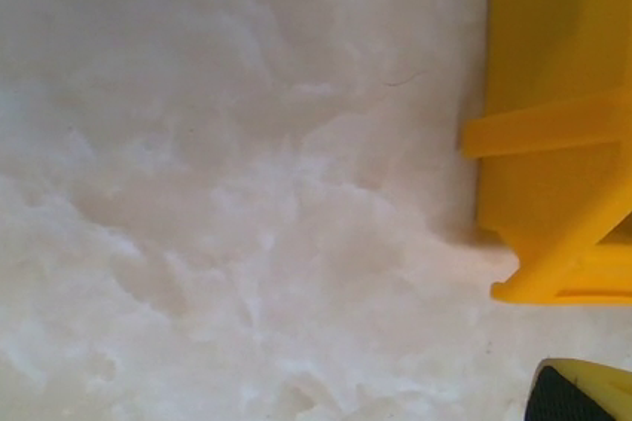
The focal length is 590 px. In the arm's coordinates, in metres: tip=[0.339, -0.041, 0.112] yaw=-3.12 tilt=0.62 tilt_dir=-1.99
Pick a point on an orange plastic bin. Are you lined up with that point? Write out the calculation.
Orange plastic bin: pixel (603, 192)
Spot straight below the gripper: (148, 307)
Gap right in the picture ≈ 0.111 m
Gap up in the picture ≈ 0.035 m
Picture right, in the arm's axes = (cos(yaw), sin(yaw)) = (cos(-3.12), sin(-3.12)) = (-1.000, -0.022)
Picture up, in the arm's axes = (-sin(yaw), cos(yaw)) = (0.022, -1.000)
Move = gap right × picture right + gap up × picture up = 0.111 × (-1.000, -0.022) + 0.035 × (0.022, -1.000) = (-0.110, -0.037) m
Goal = tip + move = (0.339, -0.041) + (-0.110, -0.037) = (0.229, -0.078) m
Distance to move = √((-0.110)² + (-0.037)²) = 0.116 m
Lined up (within 0.02 m)? 0.116 ≥ 0.02, so no
